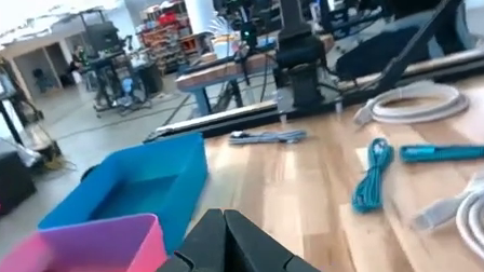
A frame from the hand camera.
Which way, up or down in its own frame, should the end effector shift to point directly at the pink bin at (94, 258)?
down
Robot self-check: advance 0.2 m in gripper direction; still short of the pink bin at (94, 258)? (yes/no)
yes
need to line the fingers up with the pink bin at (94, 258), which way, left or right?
left
